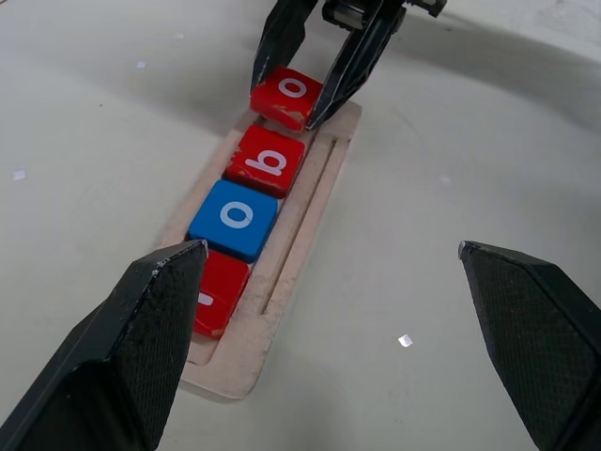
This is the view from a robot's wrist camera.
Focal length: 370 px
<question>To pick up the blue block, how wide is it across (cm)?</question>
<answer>3 cm</answer>
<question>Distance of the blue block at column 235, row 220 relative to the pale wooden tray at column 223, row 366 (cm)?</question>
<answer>6 cm</answer>
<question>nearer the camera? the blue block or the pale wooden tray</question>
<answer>the pale wooden tray</answer>
